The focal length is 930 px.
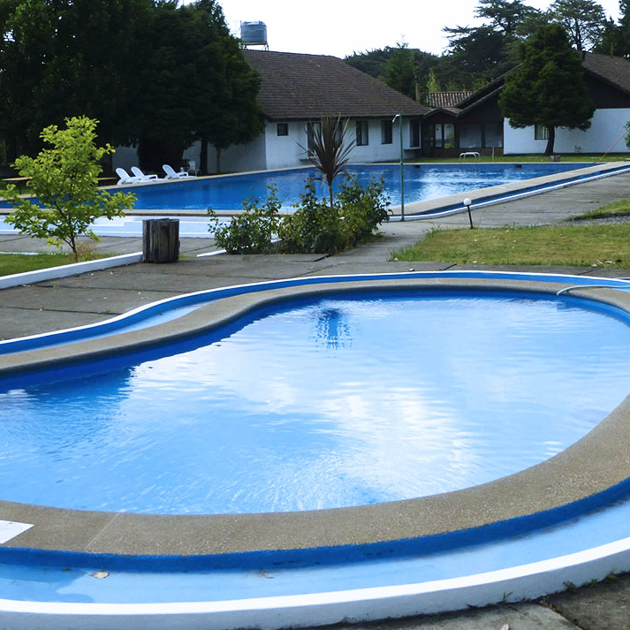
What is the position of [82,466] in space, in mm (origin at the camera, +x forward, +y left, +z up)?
(6461, 1626, -1063)

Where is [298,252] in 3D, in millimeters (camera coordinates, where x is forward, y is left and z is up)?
(15414, 280, 1044)

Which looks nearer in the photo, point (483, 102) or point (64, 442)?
point (64, 442)

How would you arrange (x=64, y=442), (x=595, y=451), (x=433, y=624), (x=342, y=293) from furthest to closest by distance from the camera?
1. (x=342, y=293)
2. (x=64, y=442)
3. (x=595, y=451)
4. (x=433, y=624)

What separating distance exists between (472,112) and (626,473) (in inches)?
1919

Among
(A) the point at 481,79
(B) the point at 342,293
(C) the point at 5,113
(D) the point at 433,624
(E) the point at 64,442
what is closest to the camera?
(D) the point at 433,624

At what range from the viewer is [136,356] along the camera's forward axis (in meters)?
9.20

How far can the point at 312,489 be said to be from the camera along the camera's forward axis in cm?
597

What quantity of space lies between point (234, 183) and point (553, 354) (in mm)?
28859

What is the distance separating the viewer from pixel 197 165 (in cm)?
4361

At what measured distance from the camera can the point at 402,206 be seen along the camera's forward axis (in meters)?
19.8

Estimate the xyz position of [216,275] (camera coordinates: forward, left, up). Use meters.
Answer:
(13.17, 1.41, 0.57)

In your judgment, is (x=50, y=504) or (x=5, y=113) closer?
(x=50, y=504)

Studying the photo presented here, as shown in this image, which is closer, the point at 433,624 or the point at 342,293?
the point at 433,624

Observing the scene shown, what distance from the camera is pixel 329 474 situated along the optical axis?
6.22m

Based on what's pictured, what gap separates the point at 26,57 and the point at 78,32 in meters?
2.34

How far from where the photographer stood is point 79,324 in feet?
32.6

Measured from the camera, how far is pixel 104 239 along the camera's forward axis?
18077 millimetres

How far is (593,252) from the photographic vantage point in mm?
13984

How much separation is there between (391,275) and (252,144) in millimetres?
32801

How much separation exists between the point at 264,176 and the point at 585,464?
118 ft

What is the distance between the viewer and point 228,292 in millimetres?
11933

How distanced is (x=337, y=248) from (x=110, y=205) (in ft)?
12.4
